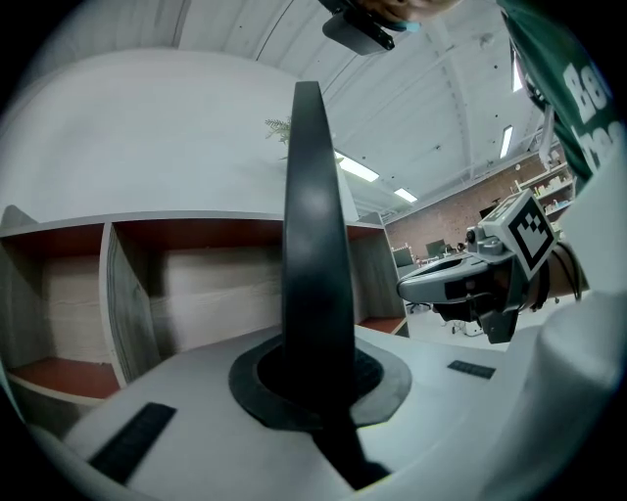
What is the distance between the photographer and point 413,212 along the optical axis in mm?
4256

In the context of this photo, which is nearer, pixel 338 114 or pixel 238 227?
pixel 238 227

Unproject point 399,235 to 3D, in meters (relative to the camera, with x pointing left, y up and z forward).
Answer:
(-2.918, 0.472, 4.639)

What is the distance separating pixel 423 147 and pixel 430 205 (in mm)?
2512

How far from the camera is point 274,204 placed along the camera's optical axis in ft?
1.289

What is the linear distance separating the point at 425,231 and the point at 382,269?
4.919 m

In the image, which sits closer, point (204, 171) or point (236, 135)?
point (204, 171)

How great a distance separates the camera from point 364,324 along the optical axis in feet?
1.390

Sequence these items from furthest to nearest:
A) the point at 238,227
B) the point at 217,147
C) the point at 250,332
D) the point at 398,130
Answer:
the point at 398,130, the point at 217,147, the point at 250,332, the point at 238,227

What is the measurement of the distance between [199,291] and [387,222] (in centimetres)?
541.9

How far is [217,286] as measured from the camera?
264 mm

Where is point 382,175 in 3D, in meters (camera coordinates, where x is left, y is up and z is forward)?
(-1.488, 1.595, 2.846)

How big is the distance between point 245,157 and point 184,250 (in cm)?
31.7

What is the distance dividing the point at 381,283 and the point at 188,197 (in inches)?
22.62

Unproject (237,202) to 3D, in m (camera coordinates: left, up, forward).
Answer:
(0.188, 0.117, 0.334)

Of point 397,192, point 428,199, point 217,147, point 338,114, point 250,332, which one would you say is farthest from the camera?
point 428,199

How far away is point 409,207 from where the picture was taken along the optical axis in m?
4.297

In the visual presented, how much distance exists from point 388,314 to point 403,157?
3096mm

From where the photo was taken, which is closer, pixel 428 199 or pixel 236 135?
pixel 236 135

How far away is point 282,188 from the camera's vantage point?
42.3 centimetres

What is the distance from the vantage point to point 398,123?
5.234ft

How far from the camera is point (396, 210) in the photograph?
4455 millimetres

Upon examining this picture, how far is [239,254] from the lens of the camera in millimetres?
301
